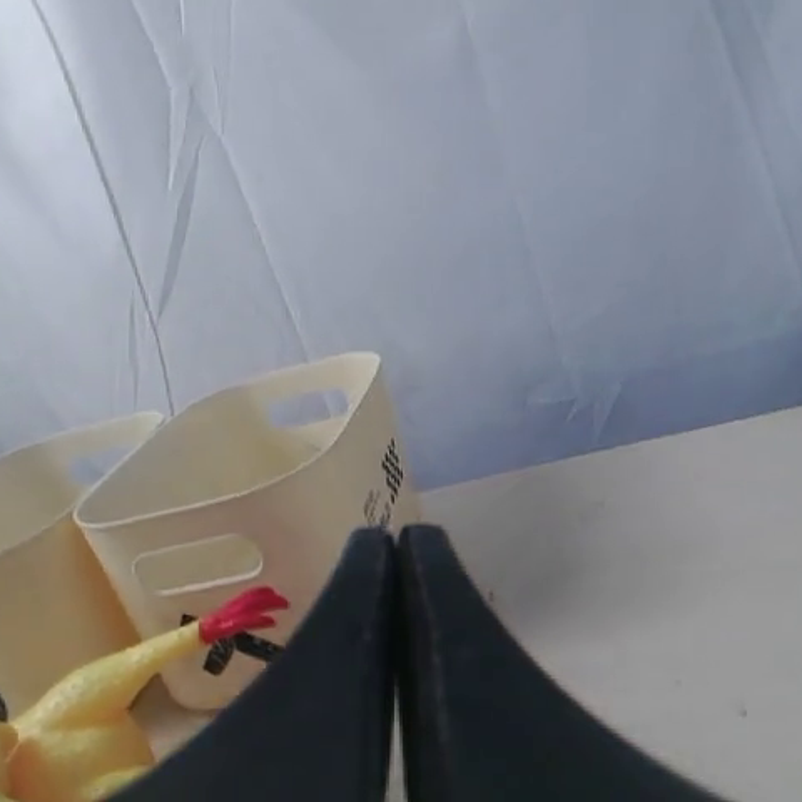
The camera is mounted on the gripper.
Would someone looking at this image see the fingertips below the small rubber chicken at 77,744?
No.
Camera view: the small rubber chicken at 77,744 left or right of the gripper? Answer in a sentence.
Measured against the claw, the small rubber chicken at 77,744 lies left.
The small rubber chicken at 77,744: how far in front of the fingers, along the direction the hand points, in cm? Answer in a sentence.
Depth-wise, along the approach, the small rubber chicken at 77,744 lies in front of the fingers by 22.8 centimeters.
